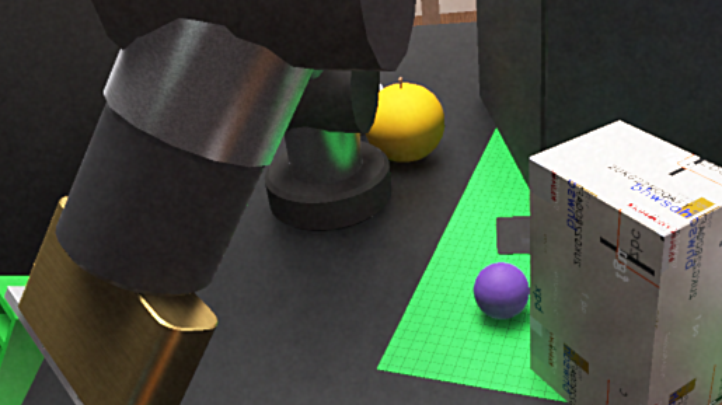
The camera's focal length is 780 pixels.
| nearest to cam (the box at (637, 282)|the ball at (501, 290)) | the box |
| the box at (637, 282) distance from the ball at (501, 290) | 16 centimeters |
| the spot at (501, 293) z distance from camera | 52 centimeters |
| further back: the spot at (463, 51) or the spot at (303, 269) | the spot at (463, 51) |
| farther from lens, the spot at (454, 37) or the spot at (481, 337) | the spot at (454, 37) |
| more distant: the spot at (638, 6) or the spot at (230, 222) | the spot at (638, 6) |
